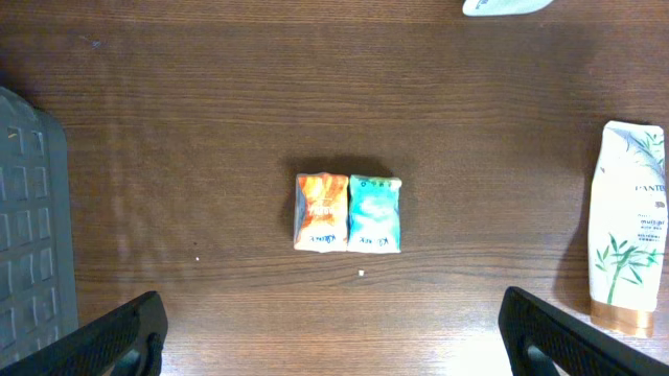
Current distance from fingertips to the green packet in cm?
23.5

